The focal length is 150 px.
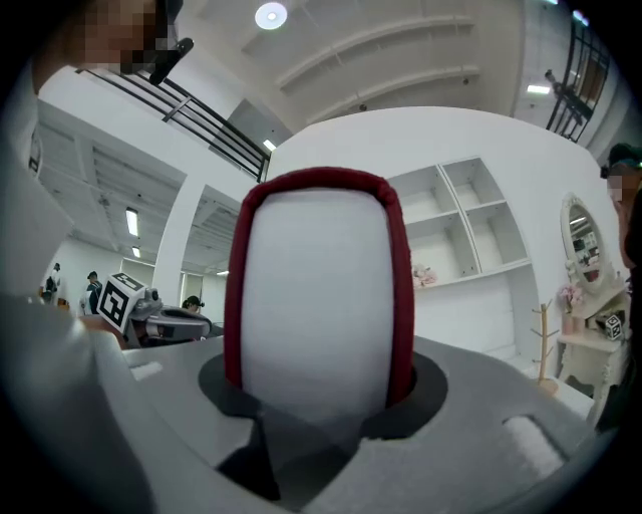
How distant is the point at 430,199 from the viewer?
2.830 ft

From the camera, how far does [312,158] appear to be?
64.98 inches

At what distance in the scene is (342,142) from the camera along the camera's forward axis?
146.9cm

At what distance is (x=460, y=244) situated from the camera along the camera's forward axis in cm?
62.5

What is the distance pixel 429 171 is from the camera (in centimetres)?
70.9

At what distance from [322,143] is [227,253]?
3.434 metres

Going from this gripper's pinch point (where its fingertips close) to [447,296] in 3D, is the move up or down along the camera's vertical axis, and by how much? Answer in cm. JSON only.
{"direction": "down", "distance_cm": 19.4}

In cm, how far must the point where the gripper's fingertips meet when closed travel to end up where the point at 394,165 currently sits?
139.2

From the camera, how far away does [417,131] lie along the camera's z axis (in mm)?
1028

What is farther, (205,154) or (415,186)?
(205,154)

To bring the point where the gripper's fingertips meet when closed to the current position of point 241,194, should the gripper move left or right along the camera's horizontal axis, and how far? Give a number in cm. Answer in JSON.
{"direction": "left", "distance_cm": 93.6}

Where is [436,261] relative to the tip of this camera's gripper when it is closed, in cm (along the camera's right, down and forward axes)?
(69.2, -0.4, 66.6)

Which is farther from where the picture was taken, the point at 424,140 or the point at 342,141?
the point at 342,141

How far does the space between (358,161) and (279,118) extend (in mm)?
3109

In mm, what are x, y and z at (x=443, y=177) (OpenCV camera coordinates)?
(662, -412, 636)

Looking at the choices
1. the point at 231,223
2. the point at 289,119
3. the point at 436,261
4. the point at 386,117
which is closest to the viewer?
the point at 436,261

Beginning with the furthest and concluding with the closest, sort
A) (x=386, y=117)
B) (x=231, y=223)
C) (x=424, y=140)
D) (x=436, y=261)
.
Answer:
1. (x=231, y=223)
2. (x=386, y=117)
3. (x=424, y=140)
4. (x=436, y=261)

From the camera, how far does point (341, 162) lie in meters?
1.384

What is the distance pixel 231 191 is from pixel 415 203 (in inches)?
70.80

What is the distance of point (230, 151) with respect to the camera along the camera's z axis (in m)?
1.812

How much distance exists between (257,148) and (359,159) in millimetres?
1898

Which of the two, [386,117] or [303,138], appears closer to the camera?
[386,117]

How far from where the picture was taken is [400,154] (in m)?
1.073

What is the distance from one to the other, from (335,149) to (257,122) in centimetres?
298.8

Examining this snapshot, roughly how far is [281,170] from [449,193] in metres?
1.996

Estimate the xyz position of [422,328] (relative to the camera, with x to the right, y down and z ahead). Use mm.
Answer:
(582, 434, 723)

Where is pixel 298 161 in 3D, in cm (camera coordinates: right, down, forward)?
(-29.9, -119.9, 178.3)
